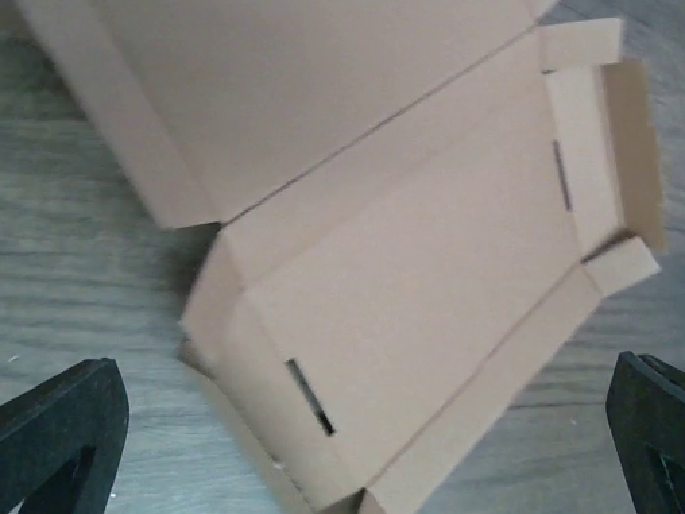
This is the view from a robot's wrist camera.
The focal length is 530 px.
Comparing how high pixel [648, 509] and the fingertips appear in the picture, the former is lower.
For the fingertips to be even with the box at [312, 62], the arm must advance 14 centimetres.
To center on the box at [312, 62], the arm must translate left.
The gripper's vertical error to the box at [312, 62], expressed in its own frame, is 3 centimetres up.
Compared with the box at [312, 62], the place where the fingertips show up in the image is lower.
